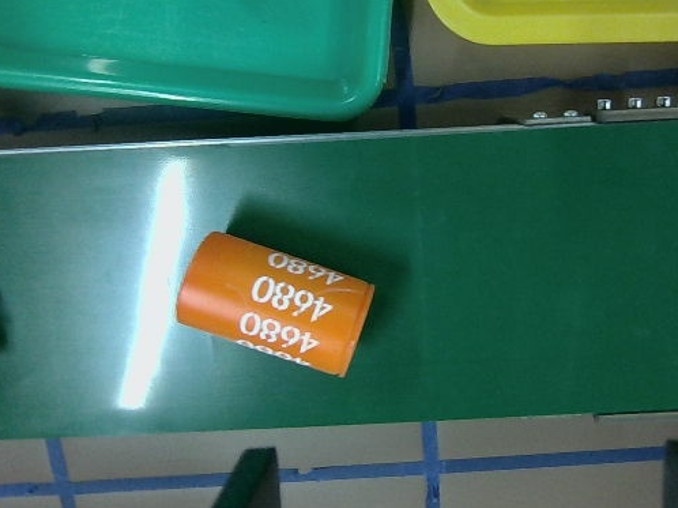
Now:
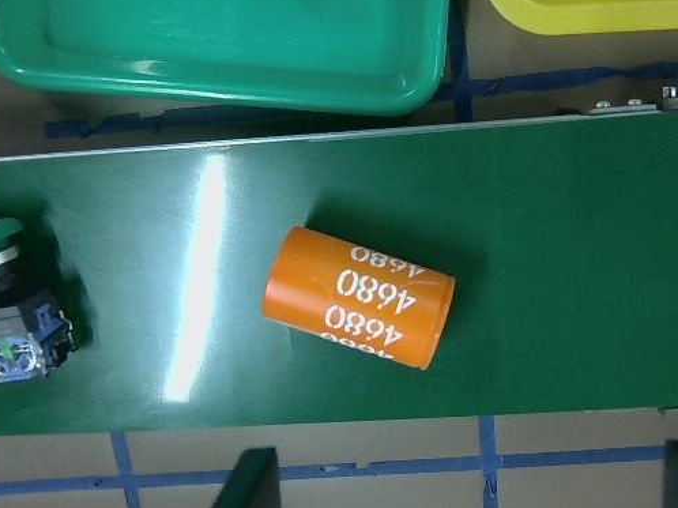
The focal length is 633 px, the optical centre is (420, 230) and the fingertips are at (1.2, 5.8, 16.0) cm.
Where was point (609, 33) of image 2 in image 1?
[550, 44]
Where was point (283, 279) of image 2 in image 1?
[198, 285]
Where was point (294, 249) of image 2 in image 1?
[210, 255]
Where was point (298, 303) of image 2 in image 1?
[212, 309]
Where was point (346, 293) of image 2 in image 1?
[261, 300]
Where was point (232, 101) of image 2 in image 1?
[171, 101]
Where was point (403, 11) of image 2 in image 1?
[348, 16]
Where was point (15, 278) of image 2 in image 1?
out of view
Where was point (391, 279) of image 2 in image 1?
[308, 286]
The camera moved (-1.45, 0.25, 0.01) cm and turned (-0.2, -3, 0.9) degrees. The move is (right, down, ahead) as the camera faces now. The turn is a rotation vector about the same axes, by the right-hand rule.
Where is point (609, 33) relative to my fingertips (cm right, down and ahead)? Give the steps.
Match in image 1: (550, 44)
Lens distortion: small
With the camera's turn undone = (550, 44) rotated by (0.2, 3, -0.9) degrees = (582, 37)
Shift in x = 582 - 609 = -27 px
Pixels from centre = 582 - 420 = 162 px
Depth = (focal length · move right - pixels from centre · move ahead) / shift = (633 · (-1.45) - 162 · 0.01) / (-27) = (-917.85 - 1.62) / (-27) = -919.47 / (-27) = 34.1 cm
Right of the camera = (x - centre x) · depth / focal length = (609 - 420) · 34.1 / 633 = 10.2 cm
Down from the camera = (y - centre y) · depth / focal length = (33 - 230) · 34.1 / 633 = -10.6 cm
From the fingertips = (right, down, depth) - fingertips = (10.2, -10.6, 34.1) - (1.2, 5.8, 16.0) = (9.0, -16.4, 18.1) cm
Between the fingers? no
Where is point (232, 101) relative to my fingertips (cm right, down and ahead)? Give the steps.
Match in image 1: (171, 101)
Lens distortion: small
With the camera's turn undone = (171, 101) rotated by (0.2, 3, -0.9) degrees = (206, 105)
Shift in x = 206 - 232 = -26 px
Pixels from centre = 206 - 420 = -214 px
Depth = (focal length · move right - pixels from centre · move ahead) / shift = (633 · (-1.45) - (-214) · 0.01) / (-26) = (-917.85 - (-2.14)) / (-26) = -915.71 / (-26) = 35.2 cm
Right of the camera = (x - centre x) · depth / focal length = (232 - 420) · 35.2 / 633 = -10.5 cm
Down from the camera = (y - centre y) · depth / focal length = (101 - 230) · 35.2 / 633 = -7.2 cm
From the fingertips = (right, down, depth) - fingertips = (-10.5, -7.2, 35.2) - (1.2, 5.8, 16.0) = (-11.7, -13.0, 19.2) cm
Between the fingers? no
